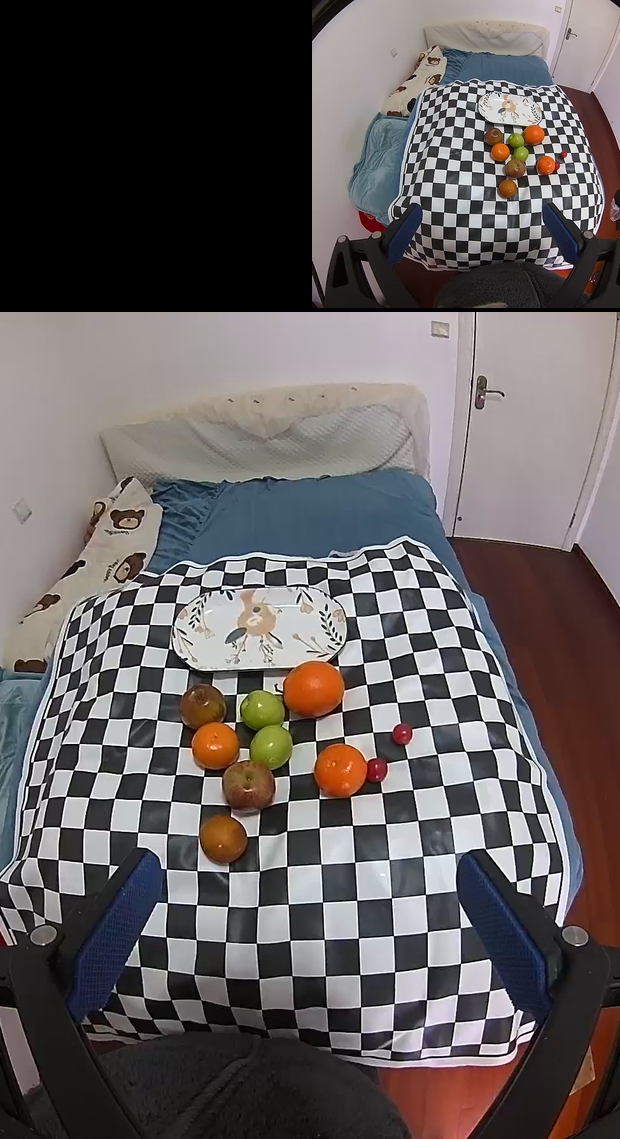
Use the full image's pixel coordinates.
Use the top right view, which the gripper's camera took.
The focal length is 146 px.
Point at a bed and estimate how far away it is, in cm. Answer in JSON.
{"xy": [500, 68], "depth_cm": 123.4}
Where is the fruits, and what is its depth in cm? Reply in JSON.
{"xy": [516, 168], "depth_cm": 42.9}
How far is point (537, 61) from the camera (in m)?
1.31
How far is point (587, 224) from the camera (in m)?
0.38
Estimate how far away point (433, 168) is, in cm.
42.1
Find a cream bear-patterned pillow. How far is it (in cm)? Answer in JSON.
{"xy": [424, 71], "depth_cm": 115.2}
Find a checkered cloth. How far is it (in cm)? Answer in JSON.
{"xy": [457, 189], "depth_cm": 41.1}
